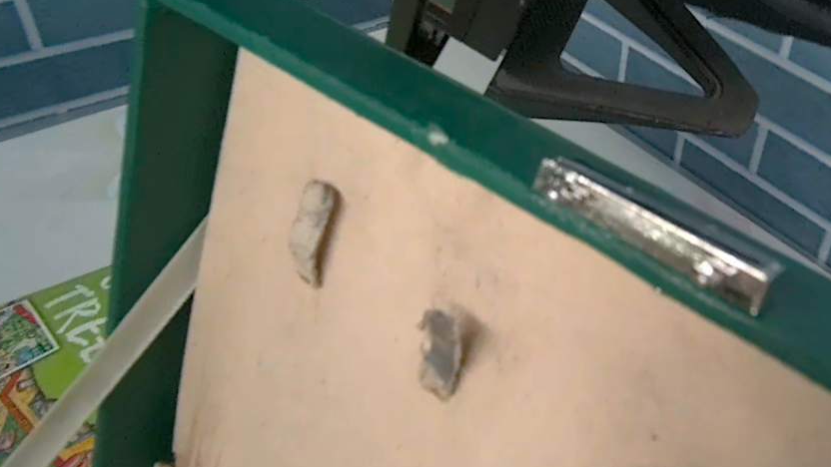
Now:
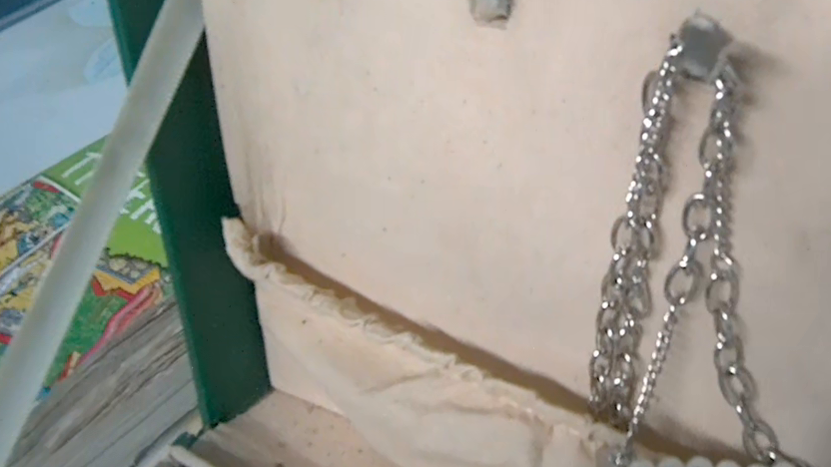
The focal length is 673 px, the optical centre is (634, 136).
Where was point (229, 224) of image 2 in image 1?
out of view
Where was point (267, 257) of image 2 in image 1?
out of view
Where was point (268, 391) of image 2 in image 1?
out of view
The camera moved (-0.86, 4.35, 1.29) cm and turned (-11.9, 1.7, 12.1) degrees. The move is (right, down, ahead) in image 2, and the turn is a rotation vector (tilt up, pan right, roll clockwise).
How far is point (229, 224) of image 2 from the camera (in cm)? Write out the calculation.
Match in image 1: out of view, so can't triangulate
Depth by eye ≈ 15.8 cm
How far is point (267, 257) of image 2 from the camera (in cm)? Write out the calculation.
Match in image 1: out of view, so can't triangulate
Depth by eye ≈ 16.0 cm
